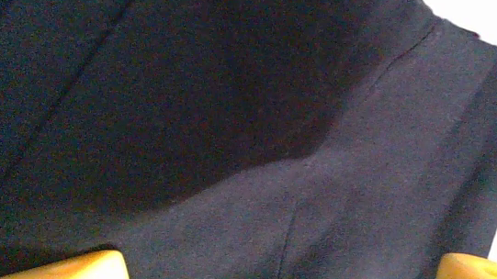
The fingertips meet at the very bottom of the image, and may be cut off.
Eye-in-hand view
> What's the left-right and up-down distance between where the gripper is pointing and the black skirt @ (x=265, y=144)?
0.005 metres to the left / 0.021 metres up
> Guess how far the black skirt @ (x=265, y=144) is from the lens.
roughly 0.111 metres
